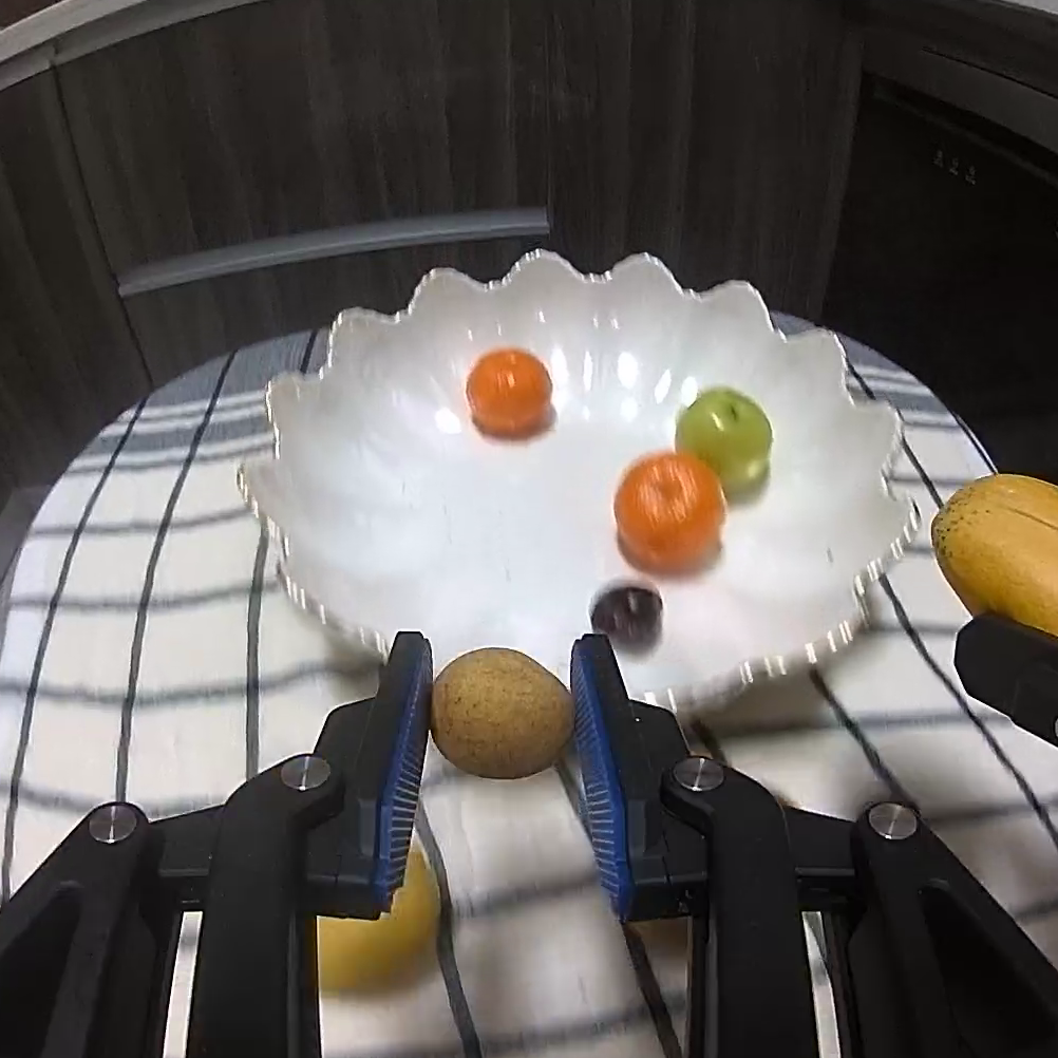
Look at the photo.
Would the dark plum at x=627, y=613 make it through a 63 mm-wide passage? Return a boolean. True
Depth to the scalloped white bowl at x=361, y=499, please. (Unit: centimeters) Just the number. 30.6
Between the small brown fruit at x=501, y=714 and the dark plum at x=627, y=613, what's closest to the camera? small brown fruit
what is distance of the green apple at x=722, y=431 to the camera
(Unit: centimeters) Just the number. 28.6
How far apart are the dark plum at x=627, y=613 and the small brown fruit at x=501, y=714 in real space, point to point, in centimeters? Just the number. 14.0
